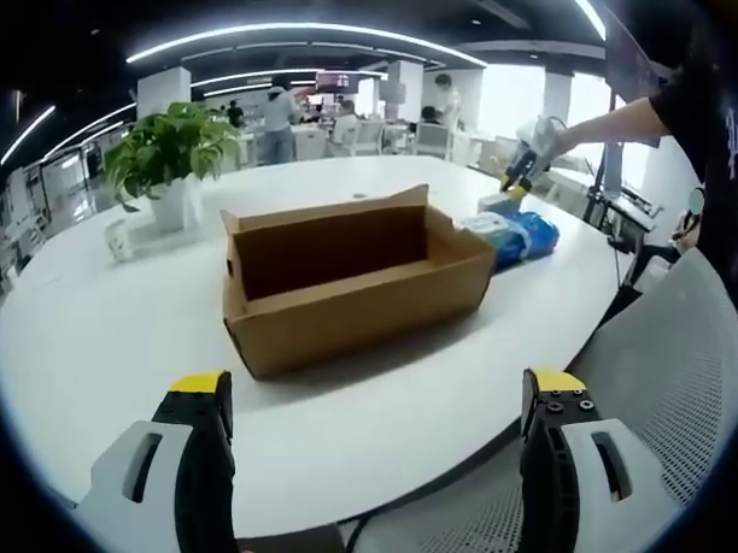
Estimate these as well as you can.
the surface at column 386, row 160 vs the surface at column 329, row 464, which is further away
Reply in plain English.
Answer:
The surface at column 386, row 160.
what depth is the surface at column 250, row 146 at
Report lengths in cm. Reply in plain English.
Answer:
Estimated at 267.3 cm.
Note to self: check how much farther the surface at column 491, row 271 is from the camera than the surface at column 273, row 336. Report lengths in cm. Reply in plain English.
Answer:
8.5 cm.
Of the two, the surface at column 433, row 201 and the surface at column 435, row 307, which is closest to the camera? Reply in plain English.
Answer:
That's the surface at column 435, row 307.
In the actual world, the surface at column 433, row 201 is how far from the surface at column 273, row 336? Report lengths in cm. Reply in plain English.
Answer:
Just about 57.8 cm.
